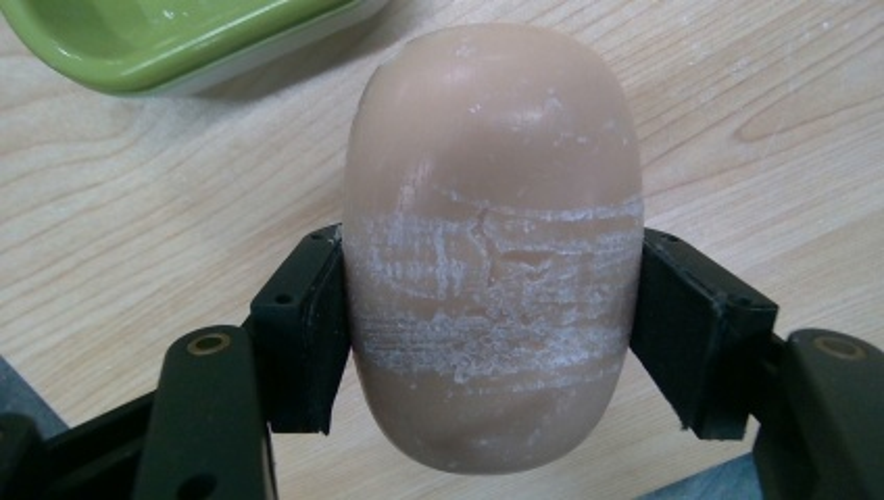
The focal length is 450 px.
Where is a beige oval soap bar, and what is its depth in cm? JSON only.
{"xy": [493, 209], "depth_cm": 6.6}
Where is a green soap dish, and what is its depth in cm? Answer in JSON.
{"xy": [128, 46], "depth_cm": 10.8}
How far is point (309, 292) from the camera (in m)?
0.068
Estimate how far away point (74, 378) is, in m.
0.167
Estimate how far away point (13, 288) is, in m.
0.156
